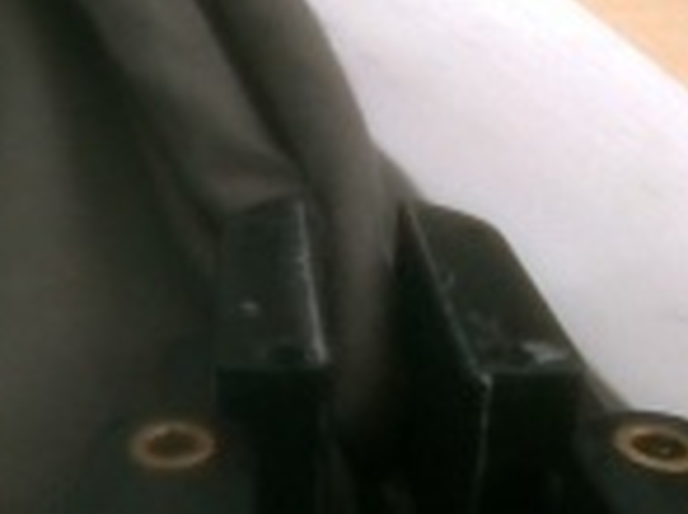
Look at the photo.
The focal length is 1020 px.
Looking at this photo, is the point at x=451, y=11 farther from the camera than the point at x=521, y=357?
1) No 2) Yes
2
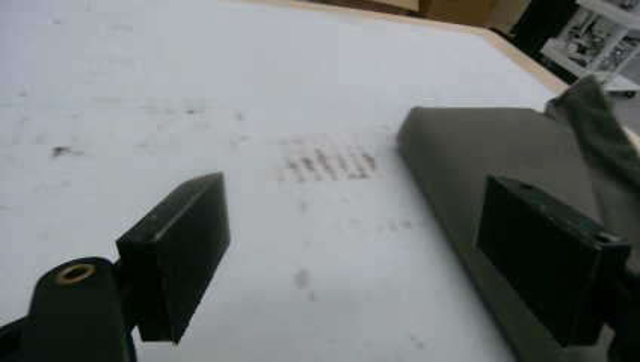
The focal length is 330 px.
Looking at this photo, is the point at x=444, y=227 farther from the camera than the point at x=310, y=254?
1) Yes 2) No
1
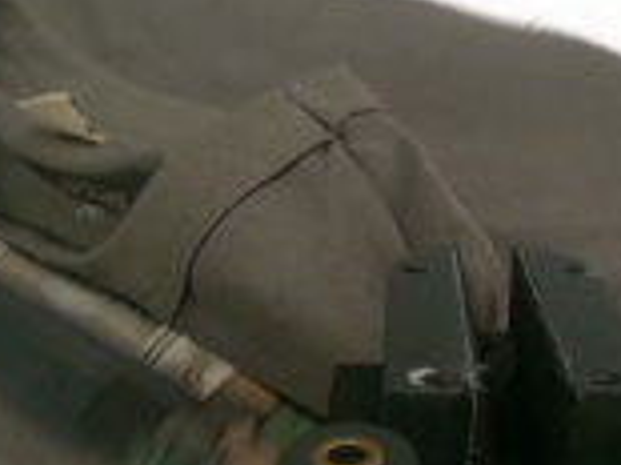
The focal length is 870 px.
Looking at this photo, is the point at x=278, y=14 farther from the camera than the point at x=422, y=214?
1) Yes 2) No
1
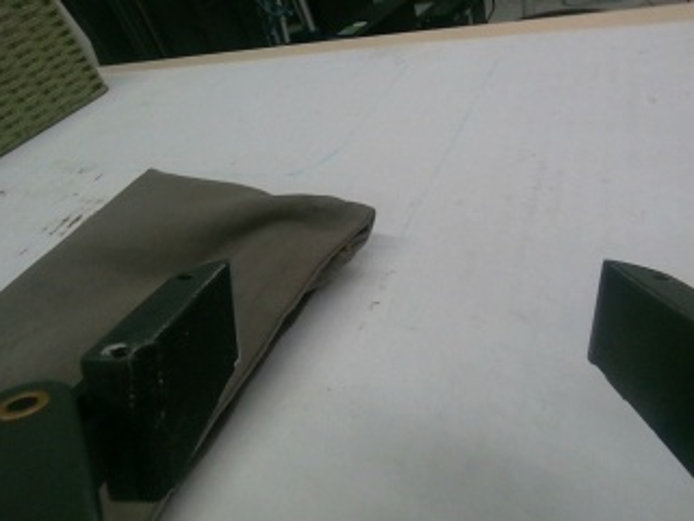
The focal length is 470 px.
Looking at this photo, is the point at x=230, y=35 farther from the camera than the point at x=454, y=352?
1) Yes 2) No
1
